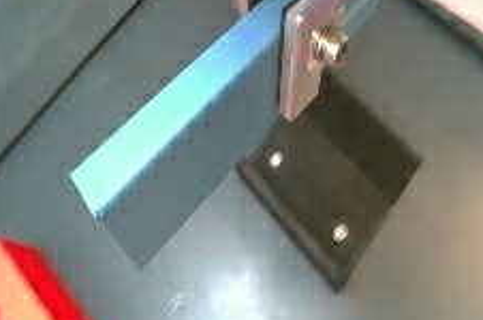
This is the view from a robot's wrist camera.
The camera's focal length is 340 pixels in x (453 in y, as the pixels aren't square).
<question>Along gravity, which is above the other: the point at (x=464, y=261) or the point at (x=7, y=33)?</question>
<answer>the point at (x=7, y=33)</answer>
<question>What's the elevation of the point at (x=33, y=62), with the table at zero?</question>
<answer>0.031 m</answer>
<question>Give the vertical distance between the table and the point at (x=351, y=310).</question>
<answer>0.000 m</answer>
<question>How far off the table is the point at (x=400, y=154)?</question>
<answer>0.032 m</answer>
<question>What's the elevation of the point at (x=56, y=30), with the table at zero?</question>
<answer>0.034 m</answer>
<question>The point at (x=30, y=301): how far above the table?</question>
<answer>0.050 m</answer>
